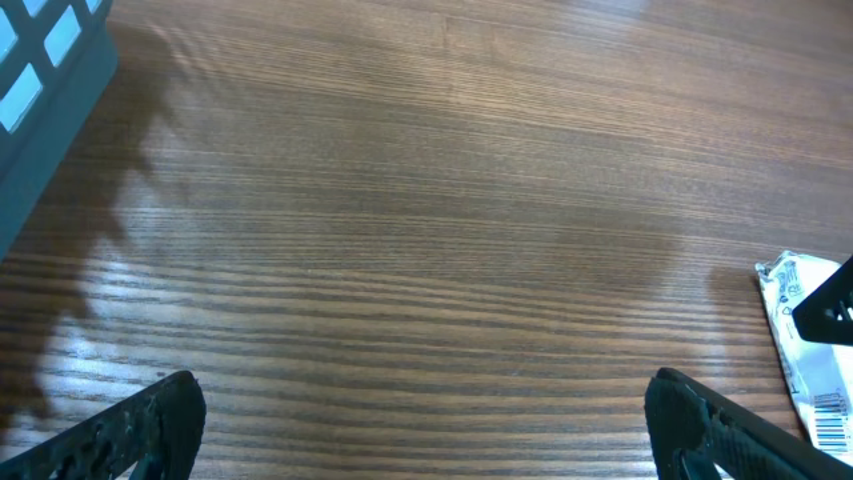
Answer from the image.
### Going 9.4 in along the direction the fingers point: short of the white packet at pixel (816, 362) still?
No.

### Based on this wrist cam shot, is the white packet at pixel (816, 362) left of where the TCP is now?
No.

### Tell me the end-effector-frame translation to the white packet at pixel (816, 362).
8.0 in to the right, 3.3 in down, 4.1 in forward.

